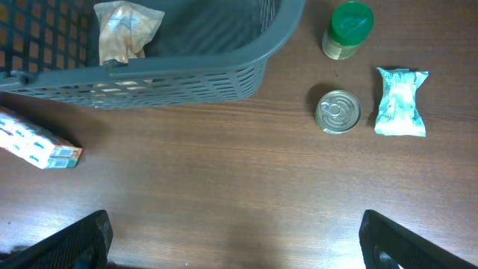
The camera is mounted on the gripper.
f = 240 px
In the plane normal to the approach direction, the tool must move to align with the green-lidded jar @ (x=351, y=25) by 18.3 cm right and 7.0 cm up.
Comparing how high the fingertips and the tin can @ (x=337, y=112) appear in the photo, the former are lower.
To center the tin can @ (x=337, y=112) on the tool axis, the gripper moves 17.7 cm right and 7.3 cm down.
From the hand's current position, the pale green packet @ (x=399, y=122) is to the right.
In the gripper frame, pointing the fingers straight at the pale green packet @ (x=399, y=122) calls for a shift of 27.8 cm right and 8.3 cm down.
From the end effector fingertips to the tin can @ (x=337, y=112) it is 38.6 cm.
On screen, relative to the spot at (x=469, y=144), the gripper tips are lower.
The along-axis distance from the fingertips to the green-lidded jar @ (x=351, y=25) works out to 35.7 cm.
